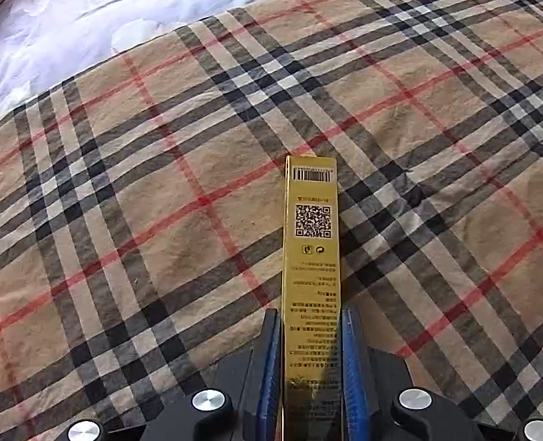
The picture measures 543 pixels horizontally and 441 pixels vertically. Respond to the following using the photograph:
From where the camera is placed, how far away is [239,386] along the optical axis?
8.4 cm

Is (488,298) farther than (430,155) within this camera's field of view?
No

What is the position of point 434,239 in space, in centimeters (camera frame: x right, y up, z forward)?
(5.9, -0.7, 14.0)

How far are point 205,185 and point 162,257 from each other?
1.29 inches

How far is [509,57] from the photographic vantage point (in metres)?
0.184

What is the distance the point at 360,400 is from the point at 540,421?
38 millimetres

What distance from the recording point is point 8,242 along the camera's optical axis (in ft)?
0.511

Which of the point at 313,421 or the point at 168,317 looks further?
the point at 168,317

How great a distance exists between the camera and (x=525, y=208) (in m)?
0.142

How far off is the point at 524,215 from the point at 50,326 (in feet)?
0.624

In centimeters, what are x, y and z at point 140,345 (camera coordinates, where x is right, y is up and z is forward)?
(-4.6, -4.3, 13.1)

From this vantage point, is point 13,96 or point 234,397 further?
point 13,96

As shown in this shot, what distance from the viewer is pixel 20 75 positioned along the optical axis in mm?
573

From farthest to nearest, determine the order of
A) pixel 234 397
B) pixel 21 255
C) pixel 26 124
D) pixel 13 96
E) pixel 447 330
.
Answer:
1. pixel 13 96
2. pixel 26 124
3. pixel 21 255
4. pixel 447 330
5. pixel 234 397

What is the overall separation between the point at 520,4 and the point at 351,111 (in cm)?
16.8

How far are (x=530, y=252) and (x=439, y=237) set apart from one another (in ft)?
0.126

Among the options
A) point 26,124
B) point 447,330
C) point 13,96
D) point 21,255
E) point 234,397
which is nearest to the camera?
point 234,397

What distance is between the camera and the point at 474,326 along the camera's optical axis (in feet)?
0.407

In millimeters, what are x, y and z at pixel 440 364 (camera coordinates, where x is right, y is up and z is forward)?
(55, -48, 120)

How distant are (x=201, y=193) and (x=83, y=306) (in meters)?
0.063

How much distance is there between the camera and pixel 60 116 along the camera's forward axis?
18.7 centimetres

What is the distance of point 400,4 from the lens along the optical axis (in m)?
0.209

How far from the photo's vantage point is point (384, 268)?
5.40 inches
